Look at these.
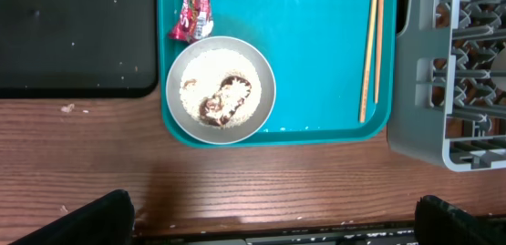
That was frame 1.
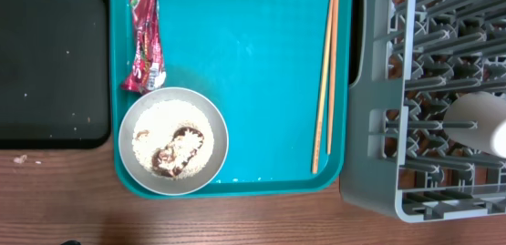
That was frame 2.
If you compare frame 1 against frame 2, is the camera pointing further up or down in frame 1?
down
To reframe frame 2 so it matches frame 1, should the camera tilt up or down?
down
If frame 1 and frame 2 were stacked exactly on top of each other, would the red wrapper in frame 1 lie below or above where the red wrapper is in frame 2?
above
